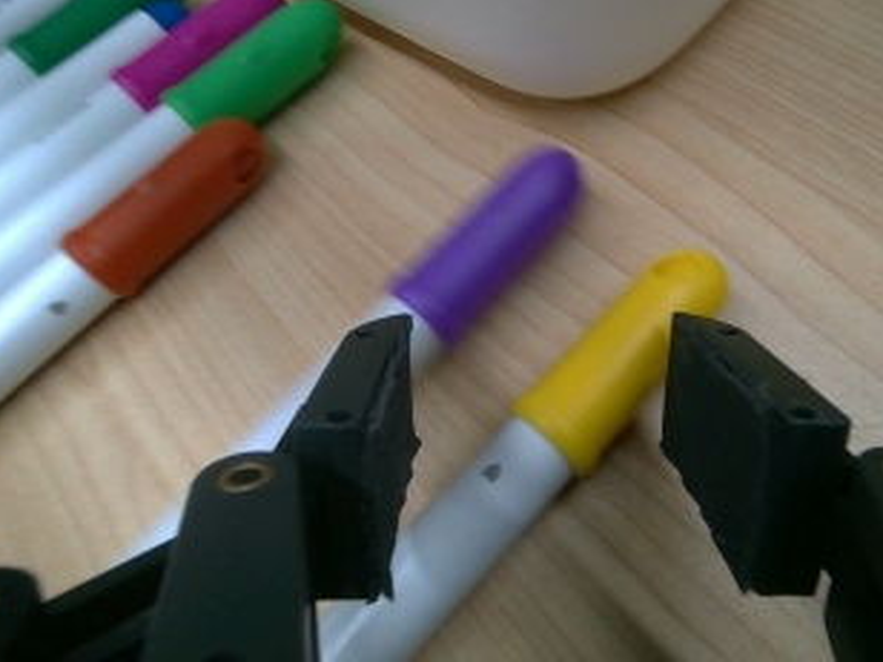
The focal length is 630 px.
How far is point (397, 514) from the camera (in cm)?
7.9
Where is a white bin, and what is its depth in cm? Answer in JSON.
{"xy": [526, 24], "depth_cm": 12.0}
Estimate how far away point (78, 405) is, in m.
0.13
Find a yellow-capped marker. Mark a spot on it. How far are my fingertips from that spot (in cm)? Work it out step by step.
Where the fingertips would meet: at (535, 355), depth: about 11.2 cm
Yellow-capped marker: at (617, 359), depth: about 11.4 cm
Forward = object depth - fingertip depth = 11.4 - 11.2 = 0.2 cm
Right of the fingertips: about 1.5 cm
Down from the fingertips: about 0.1 cm
Straight-line distance = sqrt(forward^2 + right^2 + down^2) = sqrt(0.2^2 + 1.5^2 + 0.1^2) = 1.5 cm
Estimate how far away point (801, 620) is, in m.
0.10
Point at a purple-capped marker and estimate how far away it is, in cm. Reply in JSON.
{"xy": [488, 242], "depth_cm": 12.4}
